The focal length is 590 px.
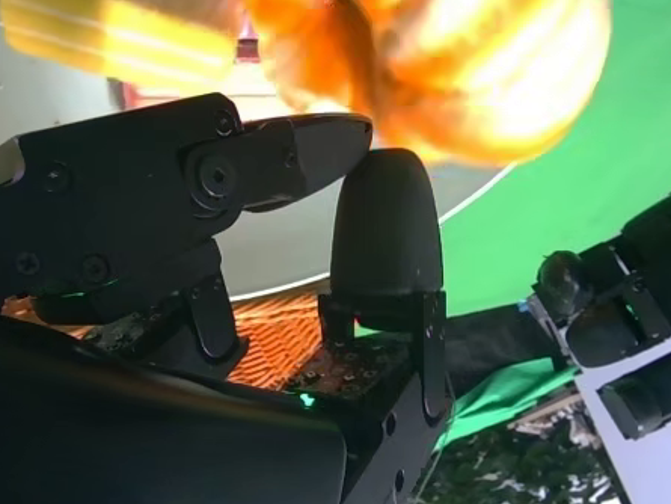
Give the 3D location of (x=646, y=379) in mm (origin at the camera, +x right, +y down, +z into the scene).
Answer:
(135, 55, 245)

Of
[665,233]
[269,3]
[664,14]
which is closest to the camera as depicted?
[269,3]

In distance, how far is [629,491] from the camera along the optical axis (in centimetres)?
256.8

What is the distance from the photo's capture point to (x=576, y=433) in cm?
328.3

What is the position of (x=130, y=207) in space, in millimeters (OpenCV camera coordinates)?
(-27, -6, 79)

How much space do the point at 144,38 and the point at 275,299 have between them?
0.167 m

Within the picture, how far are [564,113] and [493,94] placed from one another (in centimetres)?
2.2

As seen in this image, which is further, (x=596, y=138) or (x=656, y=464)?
(x=656, y=464)

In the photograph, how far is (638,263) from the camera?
233 millimetres

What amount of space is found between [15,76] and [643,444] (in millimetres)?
2861

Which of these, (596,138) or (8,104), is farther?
(596,138)

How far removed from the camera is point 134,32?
17.7cm

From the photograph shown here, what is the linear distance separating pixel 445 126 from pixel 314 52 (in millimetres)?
56

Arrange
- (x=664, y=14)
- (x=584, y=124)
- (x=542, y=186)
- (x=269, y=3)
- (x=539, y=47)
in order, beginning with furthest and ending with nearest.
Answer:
(x=542, y=186), (x=584, y=124), (x=664, y=14), (x=269, y=3), (x=539, y=47)

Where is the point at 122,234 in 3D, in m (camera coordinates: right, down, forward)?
(-0.028, -0.002, 0.078)

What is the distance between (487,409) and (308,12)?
3.400 feet

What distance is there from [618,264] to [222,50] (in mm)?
177

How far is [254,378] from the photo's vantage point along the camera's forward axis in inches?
18.31

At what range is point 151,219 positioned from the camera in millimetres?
81

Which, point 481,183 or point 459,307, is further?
point 459,307

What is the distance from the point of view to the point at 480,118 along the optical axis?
0.494ft

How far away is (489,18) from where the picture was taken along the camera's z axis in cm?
13.2

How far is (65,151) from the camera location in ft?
0.240
